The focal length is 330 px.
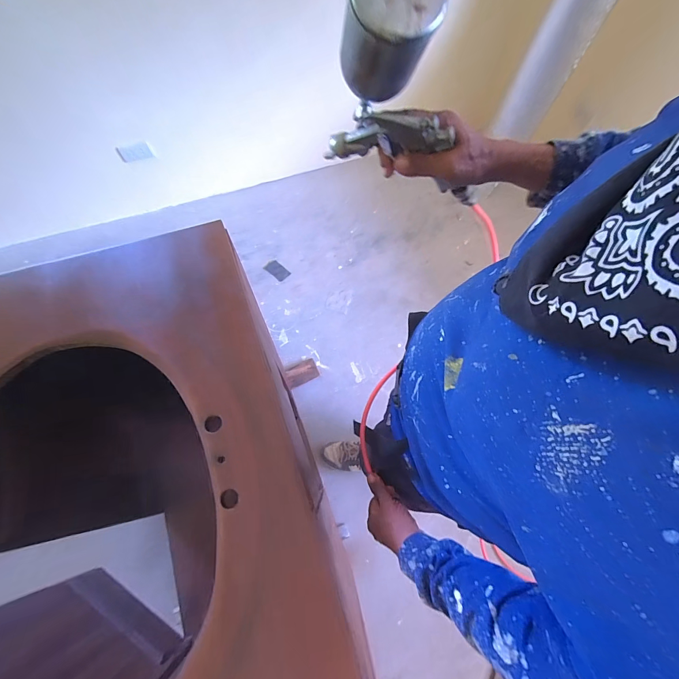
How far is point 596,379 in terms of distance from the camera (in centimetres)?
14.5

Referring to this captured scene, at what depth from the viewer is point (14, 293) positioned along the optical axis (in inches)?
21.45

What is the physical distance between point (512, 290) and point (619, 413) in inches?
3.19

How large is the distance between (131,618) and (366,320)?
1.366 meters

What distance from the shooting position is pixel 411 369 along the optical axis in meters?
0.377

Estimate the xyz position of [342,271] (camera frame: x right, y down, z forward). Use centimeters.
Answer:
(1.4, -35.8, 171.5)

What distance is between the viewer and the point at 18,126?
52.60 inches

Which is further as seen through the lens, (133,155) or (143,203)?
(143,203)

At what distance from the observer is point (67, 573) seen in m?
1.041

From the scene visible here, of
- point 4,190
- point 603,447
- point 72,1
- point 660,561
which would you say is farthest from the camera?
point 4,190

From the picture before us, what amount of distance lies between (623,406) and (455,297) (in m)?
0.224

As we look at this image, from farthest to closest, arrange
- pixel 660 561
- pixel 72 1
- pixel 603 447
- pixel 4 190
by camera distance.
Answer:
1. pixel 4 190
2. pixel 72 1
3. pixel 603 447
4. pixel 660 561

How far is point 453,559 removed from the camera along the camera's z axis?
39.8 centimetres

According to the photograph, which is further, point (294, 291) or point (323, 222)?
point (323, 222)

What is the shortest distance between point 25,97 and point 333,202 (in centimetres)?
134.1

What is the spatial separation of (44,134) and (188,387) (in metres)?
1.652

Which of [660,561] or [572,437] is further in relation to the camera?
[572,437]

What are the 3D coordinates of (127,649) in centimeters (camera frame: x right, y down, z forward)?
(-55.1, 80.8, 85.2)

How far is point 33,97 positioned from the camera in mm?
1253

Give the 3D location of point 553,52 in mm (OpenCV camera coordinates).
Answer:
(931, -1247, 1423)

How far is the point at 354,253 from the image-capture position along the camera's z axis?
5.777ft

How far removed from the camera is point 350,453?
4.189ft

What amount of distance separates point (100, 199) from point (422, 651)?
2.455m
